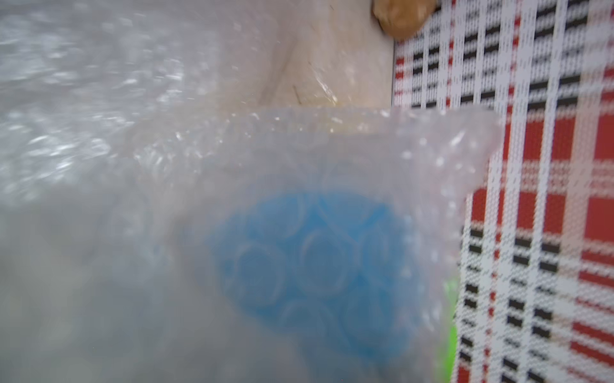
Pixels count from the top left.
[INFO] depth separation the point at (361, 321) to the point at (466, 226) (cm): 37.1
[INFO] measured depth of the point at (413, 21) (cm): 38.5
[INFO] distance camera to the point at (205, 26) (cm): 20.0
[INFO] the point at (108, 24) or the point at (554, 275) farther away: point at (554, 275)
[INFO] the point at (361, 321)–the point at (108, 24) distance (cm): 23.1
